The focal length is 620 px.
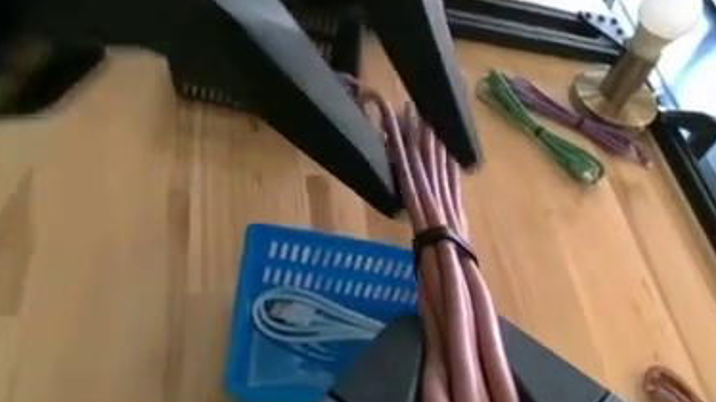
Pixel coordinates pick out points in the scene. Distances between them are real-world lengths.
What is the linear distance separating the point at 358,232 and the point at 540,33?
15.90 inches

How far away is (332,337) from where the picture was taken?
40.3cm

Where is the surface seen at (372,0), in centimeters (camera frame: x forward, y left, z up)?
(12.4, -0.3, 3.9)

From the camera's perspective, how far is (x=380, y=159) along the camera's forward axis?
133 mm

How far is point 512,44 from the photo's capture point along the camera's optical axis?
28.54 inches

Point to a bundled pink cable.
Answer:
[447,301]

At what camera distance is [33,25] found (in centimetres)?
13.1

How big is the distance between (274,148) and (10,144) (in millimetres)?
189

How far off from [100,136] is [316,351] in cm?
23.3

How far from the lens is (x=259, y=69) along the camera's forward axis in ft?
0.414

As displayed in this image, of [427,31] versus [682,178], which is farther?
[682,178]

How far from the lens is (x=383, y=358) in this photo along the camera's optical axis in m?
0.084

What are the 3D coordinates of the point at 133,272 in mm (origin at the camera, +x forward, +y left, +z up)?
(416, 148, -48)

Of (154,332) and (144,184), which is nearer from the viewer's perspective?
(154,332)

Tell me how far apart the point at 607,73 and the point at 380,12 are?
0.621 m

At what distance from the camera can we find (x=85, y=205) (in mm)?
439

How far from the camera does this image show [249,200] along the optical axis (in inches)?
18.92

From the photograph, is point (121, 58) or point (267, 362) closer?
point (267, 362)
